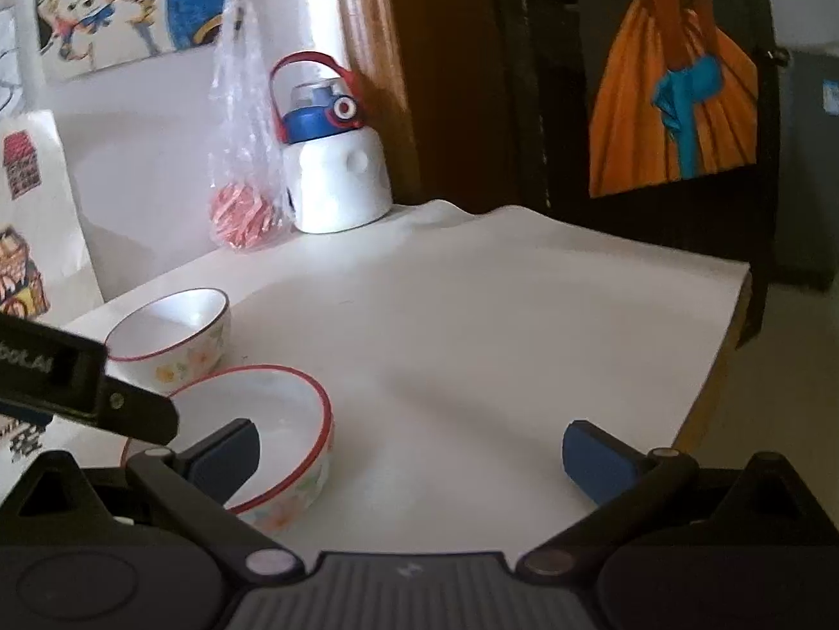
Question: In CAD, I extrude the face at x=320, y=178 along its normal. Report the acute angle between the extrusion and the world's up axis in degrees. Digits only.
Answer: 88

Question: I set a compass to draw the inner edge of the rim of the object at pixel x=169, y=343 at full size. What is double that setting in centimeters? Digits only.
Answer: 9

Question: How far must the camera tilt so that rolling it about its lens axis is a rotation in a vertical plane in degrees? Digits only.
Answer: 28

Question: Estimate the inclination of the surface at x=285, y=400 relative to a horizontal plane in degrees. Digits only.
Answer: 73

